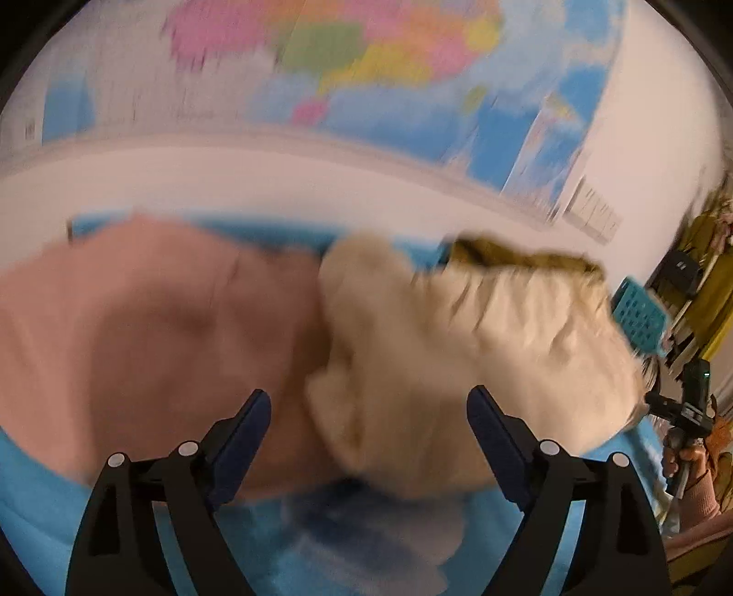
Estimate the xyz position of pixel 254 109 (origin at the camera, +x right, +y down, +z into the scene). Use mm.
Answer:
(-105, -195, 206)

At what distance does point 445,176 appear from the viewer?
310 mm

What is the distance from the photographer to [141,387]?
14.3 cm

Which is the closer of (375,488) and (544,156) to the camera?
(375,488)

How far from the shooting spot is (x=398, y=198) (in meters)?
0.320

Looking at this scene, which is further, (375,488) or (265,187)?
(265,187)

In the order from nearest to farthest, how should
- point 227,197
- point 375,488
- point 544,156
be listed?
point 375,488
point 227,197
point 544,156

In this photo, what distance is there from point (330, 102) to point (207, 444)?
0.289m

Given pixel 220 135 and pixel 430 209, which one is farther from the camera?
pixel 430 209

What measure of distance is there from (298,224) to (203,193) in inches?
4.63

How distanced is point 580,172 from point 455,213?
0.272 meters

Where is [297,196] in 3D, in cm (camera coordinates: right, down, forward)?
(-7.3, -12.6, 28.6)

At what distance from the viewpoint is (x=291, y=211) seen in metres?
0.296

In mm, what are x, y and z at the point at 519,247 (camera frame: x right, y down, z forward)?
(268, -110, 423)

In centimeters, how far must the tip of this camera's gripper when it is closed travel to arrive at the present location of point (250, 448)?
6.1

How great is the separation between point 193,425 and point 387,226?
0.988ft

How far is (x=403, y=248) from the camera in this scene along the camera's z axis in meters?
0.361

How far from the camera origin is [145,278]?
0.187 meters

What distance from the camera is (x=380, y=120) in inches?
9.68

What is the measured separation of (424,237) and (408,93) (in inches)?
7.60

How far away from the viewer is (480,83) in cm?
22.3

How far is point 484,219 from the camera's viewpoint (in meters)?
0.369

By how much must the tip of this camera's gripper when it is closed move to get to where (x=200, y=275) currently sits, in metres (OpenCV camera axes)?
(-0.140, -0.066, 0.083)

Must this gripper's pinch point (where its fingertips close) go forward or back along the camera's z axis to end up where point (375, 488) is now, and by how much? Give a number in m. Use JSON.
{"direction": "forward", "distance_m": 0.026}

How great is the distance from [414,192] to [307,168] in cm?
13.2

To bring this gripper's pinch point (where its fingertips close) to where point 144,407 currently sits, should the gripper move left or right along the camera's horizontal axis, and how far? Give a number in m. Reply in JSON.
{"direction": "left", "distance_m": 0.144}

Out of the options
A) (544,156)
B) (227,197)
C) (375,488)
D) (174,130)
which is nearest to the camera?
(375,488)
